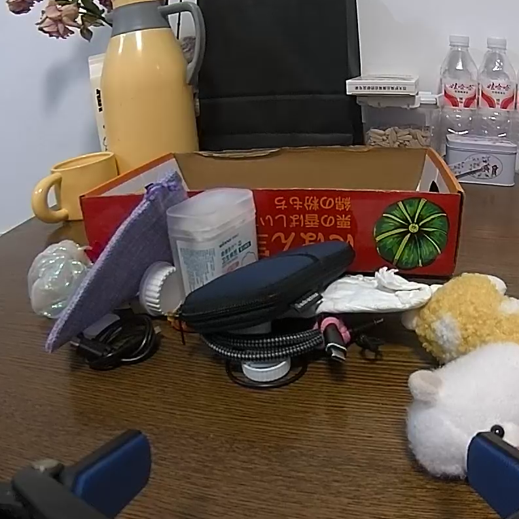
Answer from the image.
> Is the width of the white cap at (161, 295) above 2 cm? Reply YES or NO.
YES
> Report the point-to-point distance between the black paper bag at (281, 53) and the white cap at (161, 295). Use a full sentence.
Measured point to point, the black paper bag at (281, 53) and the white cap at (161, 295) are 51.7 cm apart.
